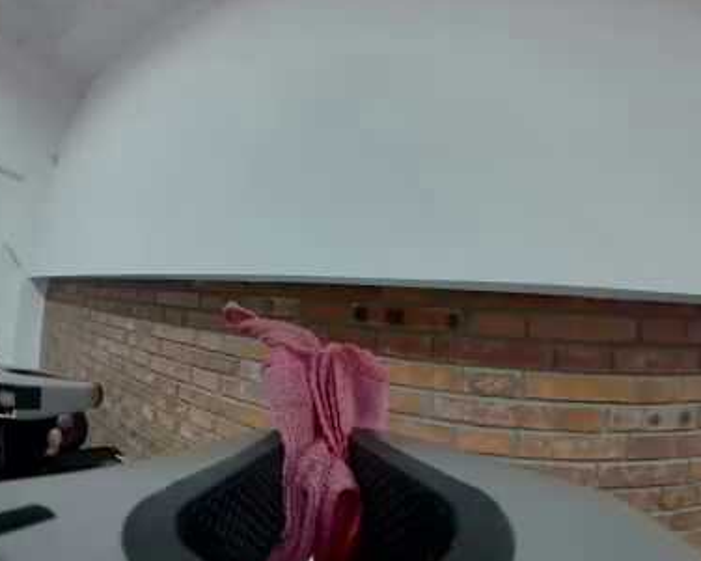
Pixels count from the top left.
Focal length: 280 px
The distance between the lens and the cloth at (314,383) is 0.102 m.
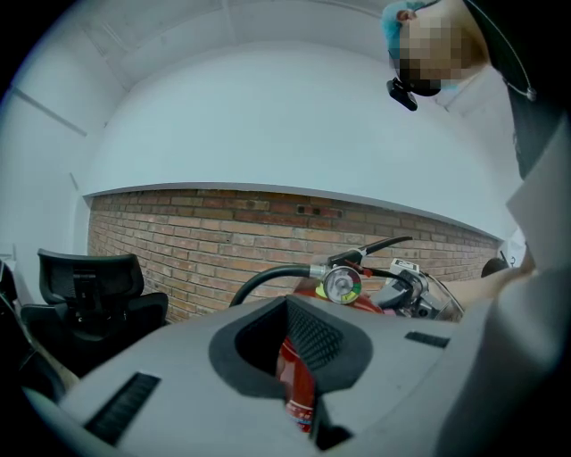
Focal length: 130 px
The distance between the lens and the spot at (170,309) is 0.599 m.
